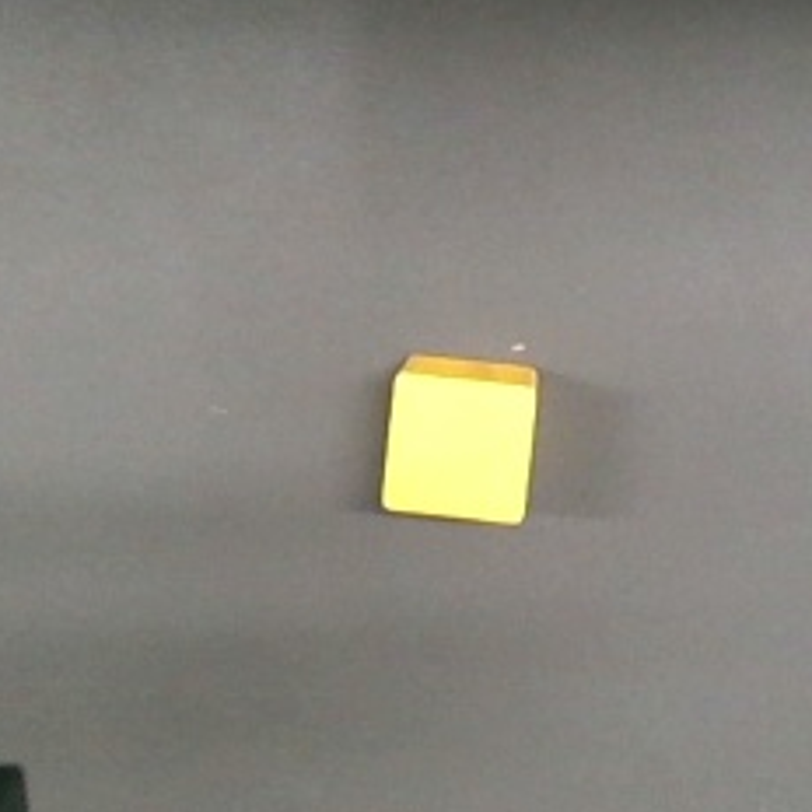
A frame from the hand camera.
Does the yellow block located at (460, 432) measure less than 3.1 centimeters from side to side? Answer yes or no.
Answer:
no
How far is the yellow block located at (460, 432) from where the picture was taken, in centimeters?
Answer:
47.8 centimeters
